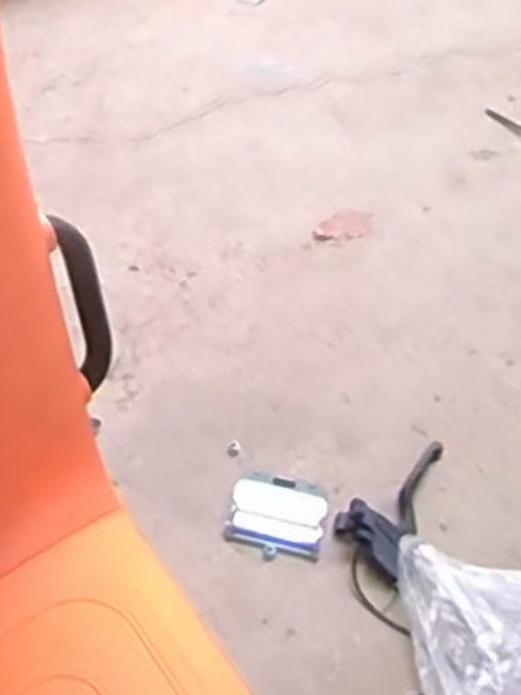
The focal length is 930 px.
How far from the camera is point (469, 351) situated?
103.8 cm

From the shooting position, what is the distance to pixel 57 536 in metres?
0.611

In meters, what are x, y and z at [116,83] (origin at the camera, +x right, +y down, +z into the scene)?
(-0.206, -0.379, 1.302)

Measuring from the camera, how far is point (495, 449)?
0.968 metres

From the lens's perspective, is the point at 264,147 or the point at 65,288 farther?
the point at 264,147

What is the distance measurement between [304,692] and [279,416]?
0.277 m

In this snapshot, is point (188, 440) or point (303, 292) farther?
point (303, 292)

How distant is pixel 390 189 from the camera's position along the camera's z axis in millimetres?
1214

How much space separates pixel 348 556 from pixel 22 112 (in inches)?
30.39

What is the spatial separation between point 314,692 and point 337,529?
0.482ft

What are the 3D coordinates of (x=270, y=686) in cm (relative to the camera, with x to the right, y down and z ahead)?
(0.7, 28.2, 79.4)

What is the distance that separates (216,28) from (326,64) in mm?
189

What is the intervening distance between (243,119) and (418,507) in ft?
2.049

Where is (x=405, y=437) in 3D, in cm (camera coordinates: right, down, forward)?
(14.6, 9.0, 96.7)

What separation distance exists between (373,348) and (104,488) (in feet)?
1.544

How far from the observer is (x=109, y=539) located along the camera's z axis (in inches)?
24.41

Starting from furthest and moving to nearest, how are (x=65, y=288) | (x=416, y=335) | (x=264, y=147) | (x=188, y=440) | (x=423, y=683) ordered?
(x=264, y=147), (x=416, y=335), (x=188, y=440), (x=423, y=683), (x=65, y=288)

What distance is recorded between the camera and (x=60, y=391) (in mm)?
596

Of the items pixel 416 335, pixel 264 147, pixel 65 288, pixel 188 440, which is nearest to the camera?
pixel 65 288

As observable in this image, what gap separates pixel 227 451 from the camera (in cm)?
93.8

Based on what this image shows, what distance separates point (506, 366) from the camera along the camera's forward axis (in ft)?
3.423

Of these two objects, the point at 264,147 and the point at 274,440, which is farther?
the point at 264,147

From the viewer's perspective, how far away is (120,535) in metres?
0.624
